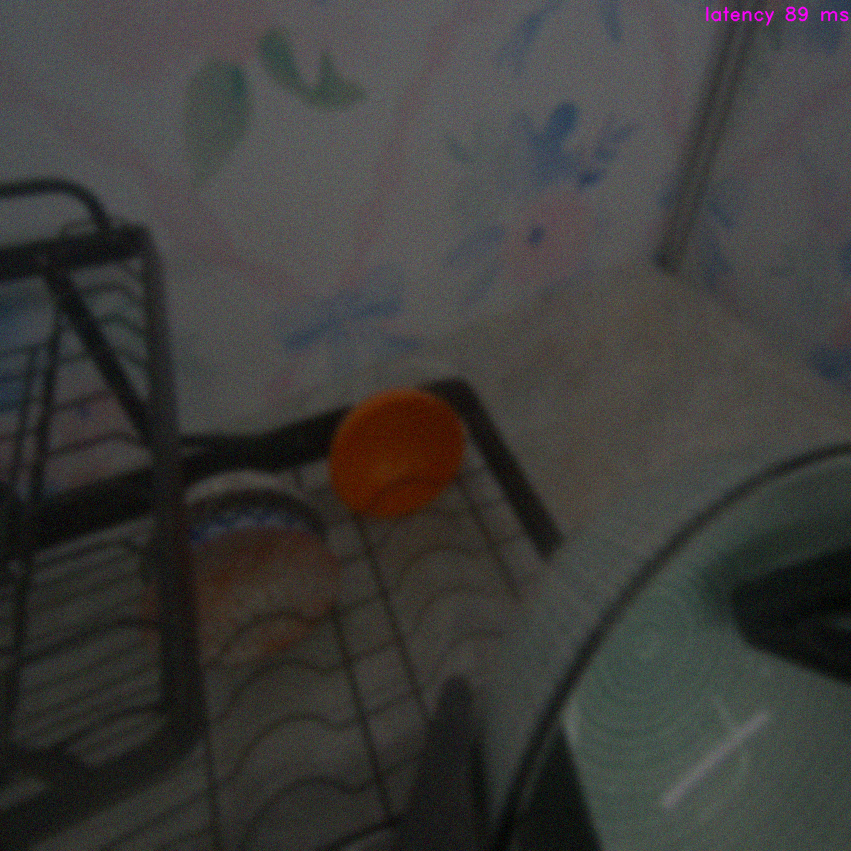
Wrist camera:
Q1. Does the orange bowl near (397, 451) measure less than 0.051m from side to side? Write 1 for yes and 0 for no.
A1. 0

